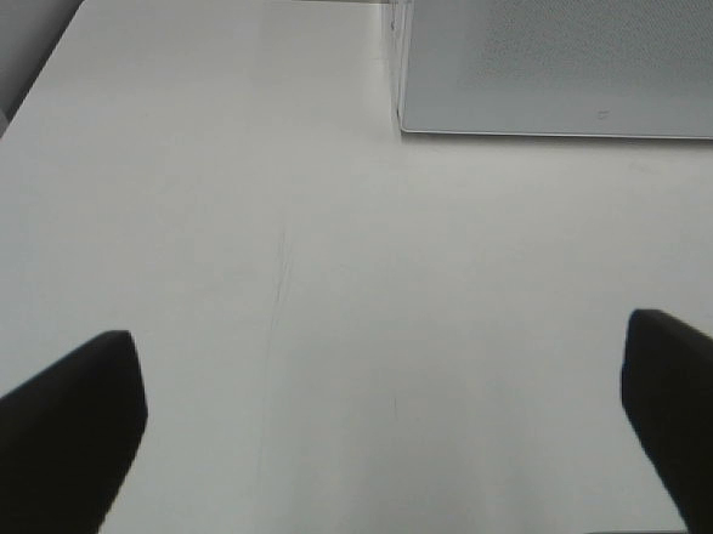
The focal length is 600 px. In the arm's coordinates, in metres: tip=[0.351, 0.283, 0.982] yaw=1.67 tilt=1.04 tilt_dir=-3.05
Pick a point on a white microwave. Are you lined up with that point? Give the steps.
White microwave: at (536, 43)
Where the gripper would land if lowered straight down: below the picture
Gap right in the picture ~ 0.118 m
Gap up in the picture ~ 0.336 m
Picture right, in the arm's axes = (cos(yaw), sin(yaw)) = (cos(1.67), sin(1.67)) = (-0.099, 0.995)
Picture up, in the arm's axes = (-sin(yaw), cos(yaw)) = (-0.995, -0.099)
Move = gap right * picture right + gap up * picture up = 0.118 * (-0.099, 0.995) + 0.336 * (-0.995, -0.099) = (-0.346, 0.084) m
Target = tip + move = (0.351, 0.283) + (-0.346, 0.084) = (0.005, 0.367) m
Length of the move = sqrt((-0.346)**2 + 0.084**2) = 0.356 m
Lined up (within 0.02 m)? 0.356 >= 0.02, so no
